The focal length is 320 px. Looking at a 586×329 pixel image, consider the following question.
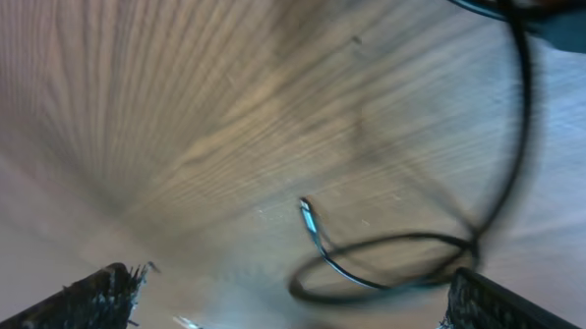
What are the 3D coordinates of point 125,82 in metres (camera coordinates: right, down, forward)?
(-0.121, -0.060, 0.231)

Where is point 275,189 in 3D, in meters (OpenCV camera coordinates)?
(-0.014, 0.020, 0.259)

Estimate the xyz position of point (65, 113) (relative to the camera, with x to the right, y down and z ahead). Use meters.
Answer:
(-0.210, -0.047, 0.294)

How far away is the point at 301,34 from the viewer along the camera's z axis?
0.515ft

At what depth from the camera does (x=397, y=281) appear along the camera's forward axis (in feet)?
0.97

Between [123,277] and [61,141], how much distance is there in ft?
1.08

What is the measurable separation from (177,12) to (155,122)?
10.4 centimetres

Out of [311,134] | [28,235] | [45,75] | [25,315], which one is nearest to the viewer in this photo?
[25,315]

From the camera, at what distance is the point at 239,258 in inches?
15.52

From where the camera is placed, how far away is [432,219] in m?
0.22

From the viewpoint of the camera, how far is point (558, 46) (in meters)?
0.12

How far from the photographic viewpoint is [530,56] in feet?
0.42

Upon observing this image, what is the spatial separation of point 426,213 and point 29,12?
0.991ft

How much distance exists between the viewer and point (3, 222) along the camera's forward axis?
2.379ft

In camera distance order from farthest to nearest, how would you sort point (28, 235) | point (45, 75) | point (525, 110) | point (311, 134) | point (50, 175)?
point (28, 235)
point (50, 175)
point (45, 75)
point (311, 134)
point (525, 110)

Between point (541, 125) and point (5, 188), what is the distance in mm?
723

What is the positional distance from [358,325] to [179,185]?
299 millimetres

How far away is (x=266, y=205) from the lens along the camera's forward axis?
0.28 meters

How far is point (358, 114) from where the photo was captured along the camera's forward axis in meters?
0.18

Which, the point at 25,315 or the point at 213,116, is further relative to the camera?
the point at 213,116

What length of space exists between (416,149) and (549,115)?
0.06 m

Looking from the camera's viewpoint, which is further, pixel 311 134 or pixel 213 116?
pixel 213 116

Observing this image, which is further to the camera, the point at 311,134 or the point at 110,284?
the point at 311,134
